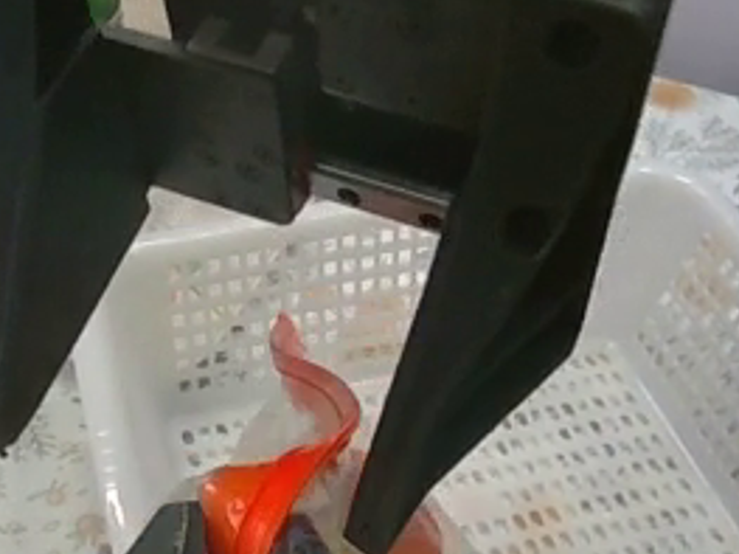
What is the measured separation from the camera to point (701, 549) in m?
0.566

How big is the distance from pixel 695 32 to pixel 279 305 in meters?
0.482

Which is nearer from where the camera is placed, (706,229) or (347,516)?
(347,516)

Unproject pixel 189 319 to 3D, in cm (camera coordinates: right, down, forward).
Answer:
(-9.5, 2.2, 57.4)

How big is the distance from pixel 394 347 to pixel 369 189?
15.34 inches

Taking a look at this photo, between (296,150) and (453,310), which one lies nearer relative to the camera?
(453,310)

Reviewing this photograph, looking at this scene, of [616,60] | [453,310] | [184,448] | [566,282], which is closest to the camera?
[616,60]

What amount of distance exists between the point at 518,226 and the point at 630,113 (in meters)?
0.025

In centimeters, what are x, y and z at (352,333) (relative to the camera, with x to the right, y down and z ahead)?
(-1.0, 3.2, 62.0)

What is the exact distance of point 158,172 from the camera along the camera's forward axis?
0.871ft

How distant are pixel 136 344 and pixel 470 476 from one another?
18.9cm

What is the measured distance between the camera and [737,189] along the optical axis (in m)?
0.800

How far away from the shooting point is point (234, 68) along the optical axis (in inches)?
8.97

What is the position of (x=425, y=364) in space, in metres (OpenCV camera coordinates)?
(0.010, 0.016, 0.200)

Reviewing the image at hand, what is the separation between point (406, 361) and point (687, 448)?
1.465ft

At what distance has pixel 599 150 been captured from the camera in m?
0.184

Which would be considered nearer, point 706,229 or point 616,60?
point 616,60

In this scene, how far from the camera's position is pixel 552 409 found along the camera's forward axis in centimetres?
62.7

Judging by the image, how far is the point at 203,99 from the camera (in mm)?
239

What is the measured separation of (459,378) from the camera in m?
0.201

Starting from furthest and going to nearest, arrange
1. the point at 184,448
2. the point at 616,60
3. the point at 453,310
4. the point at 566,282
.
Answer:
the point at 184,448, the point at 566,282, the point at 453,310, the point at 616,60

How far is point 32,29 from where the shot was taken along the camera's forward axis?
0.677ft

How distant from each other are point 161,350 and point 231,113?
0.351 metres
